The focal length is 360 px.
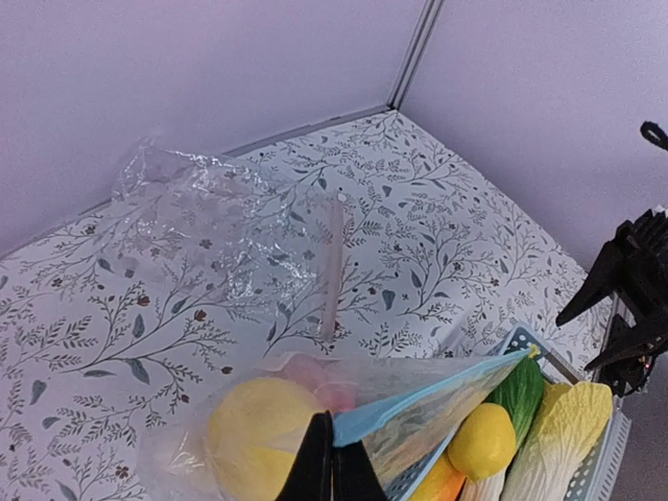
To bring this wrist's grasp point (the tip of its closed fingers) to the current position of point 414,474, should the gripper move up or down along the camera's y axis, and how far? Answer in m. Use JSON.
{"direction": "down", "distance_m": 0.152}

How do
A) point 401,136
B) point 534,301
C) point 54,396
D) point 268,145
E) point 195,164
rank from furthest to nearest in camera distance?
point 401,136 > point 268,145 > point 534,301 > point 195,164 > point 54,396

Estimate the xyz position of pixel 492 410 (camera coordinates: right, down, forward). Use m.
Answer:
(0.159, 0.163, 0.302)

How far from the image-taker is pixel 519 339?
401mm

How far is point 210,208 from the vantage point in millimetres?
502

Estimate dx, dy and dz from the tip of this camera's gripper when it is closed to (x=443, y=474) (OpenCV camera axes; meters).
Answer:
(0.108, 0.169, 0.191)

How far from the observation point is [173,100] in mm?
451

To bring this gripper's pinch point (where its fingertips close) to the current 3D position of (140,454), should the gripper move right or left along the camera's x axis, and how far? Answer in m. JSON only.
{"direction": "left", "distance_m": 0.192}

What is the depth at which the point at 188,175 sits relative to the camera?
19.83 inches

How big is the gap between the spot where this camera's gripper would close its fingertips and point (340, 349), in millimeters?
331

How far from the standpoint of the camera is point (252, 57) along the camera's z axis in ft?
1.629

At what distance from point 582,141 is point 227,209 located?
71.0cm

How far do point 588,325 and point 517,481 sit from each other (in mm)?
396

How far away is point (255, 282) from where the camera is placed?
0.445 meters

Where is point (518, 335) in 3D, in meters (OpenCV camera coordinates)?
(0.239, 0.114, 0.402)

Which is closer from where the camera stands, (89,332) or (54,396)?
(54,396)

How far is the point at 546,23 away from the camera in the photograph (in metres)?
0.541

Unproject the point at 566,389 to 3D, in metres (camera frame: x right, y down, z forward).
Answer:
(0.281, 0.171, 0.337)

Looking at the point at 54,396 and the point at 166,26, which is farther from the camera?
the point at 166,26

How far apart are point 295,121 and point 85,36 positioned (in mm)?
453

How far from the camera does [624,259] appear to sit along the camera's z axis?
0.216 m

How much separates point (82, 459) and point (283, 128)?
0.633 meters

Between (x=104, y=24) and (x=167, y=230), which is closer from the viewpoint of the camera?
(x=104, y=24)

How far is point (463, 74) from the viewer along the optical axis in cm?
73.7

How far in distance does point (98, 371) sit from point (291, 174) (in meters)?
0.419

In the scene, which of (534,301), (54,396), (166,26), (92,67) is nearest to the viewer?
(54,396)

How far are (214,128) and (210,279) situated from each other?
0.265 m
